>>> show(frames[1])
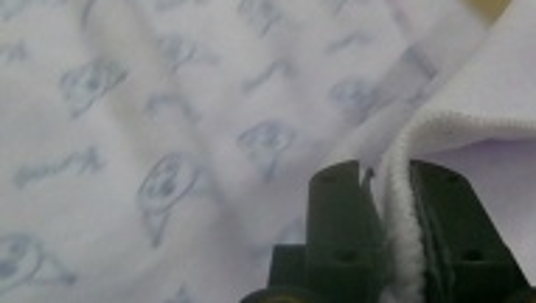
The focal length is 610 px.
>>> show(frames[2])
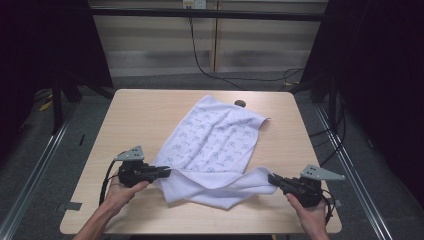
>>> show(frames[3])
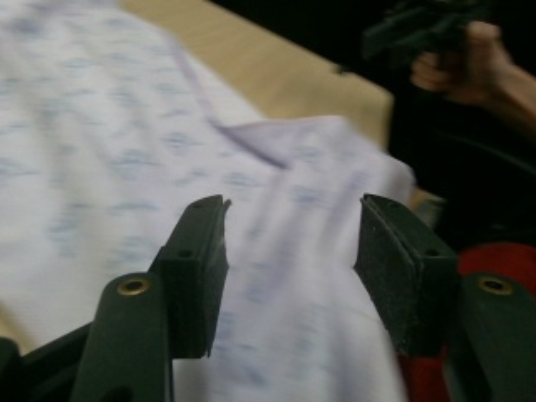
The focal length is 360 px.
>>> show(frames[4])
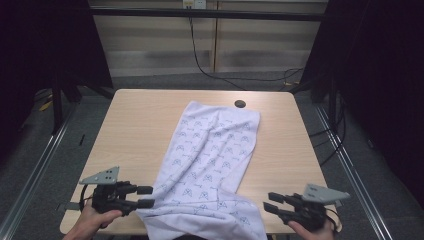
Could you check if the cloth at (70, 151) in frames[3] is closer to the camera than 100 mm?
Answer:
no
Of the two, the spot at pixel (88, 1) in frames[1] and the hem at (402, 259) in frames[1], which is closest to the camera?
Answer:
hem at (402, 259) in frames[1]
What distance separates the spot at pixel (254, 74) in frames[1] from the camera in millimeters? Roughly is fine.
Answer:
257
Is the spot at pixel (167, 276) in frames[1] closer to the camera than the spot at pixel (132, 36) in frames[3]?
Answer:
yes
